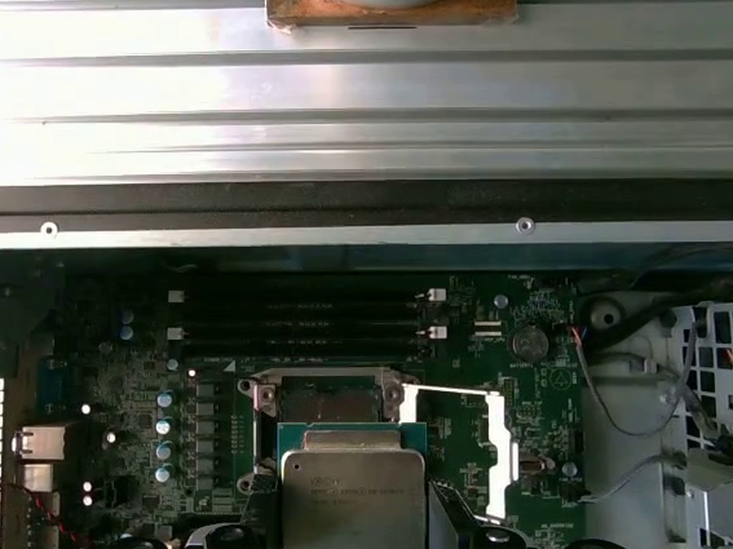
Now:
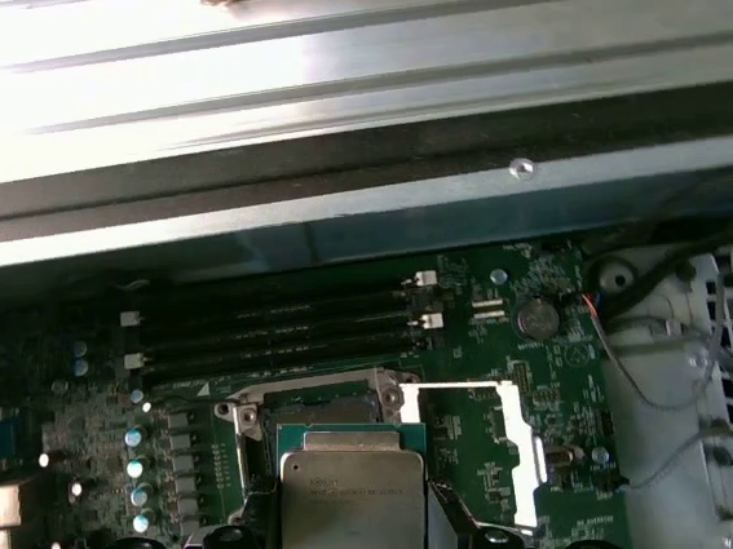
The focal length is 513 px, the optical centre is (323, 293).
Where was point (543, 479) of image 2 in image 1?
[514, 479]
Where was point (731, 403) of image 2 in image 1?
[690, 439]
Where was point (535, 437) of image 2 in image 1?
[513, 442]
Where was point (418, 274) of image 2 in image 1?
[430, 290]
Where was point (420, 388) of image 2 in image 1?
[420, 389]
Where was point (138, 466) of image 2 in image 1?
[166, 425]
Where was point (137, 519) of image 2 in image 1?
[159, 471]
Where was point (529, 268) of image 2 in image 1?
[529, 297]
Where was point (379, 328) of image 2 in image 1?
[390, 333]
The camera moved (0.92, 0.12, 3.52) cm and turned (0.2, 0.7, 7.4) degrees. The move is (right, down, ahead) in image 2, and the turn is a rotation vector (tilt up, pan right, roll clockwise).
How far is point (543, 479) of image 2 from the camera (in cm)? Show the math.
In image 1: (514, 479)
Lens distortion: small
Corrected for the turn = (514, 479) rotated by (-0.2, -0.7, -7.4) degrees = (529, 454)
Shift in y = 454 - 479 = -25 px
Pixels from centre = 454 - 293 = 161 px
Depth = (focal length * move down - pixels from centre * move ahead) / shift = (513 * 0.12 - 161 * 3.52) / (-25) = (61.56 - 566.72) / (-25) = -505.16 / (-25) = 20.2 cm
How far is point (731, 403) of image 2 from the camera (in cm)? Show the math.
In image 1: (690, 439)
Lens distortion: small
Corrected for the turn = (690, 439) rotated by (-0.2, -0.7, -7.4) degrees = (697, 392)
Shift in x = 697 - 731 = -34 px
Pixels from centre = 697 - 323 = 374 px
Depth = (focal length * move right - pixels from centre * move ahead) / shift = (513 * 0.92 - 374 * 3.52) / (-34) = (471.96 - 1316.48) / (-34) = -844.52 / (-34) = 24.8 cm
